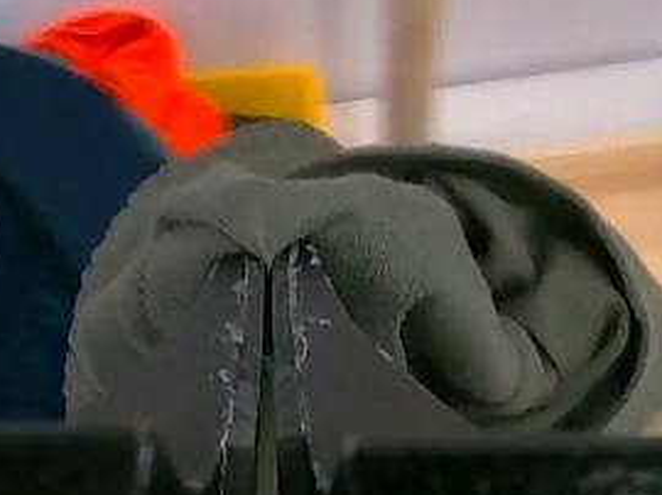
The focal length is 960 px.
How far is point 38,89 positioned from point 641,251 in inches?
17.28

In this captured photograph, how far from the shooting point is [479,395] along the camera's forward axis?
0.490 ft

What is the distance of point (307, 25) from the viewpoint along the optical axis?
2.476 ft

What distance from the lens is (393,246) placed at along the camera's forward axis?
137 millimetres

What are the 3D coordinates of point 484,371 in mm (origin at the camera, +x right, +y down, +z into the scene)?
(23, 18, 148)

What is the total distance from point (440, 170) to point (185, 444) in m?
0.105

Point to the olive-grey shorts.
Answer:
(496,285)

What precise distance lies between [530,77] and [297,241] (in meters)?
0.747

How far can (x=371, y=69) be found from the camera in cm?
80.4

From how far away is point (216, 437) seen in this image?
76 millimetres

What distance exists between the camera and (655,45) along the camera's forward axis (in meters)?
0.847

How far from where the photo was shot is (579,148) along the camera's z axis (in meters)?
0.735

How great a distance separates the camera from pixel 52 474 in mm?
34

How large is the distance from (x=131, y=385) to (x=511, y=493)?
6.0cm

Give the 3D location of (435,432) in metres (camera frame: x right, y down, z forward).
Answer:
(0.008, 0.014, 0.079)
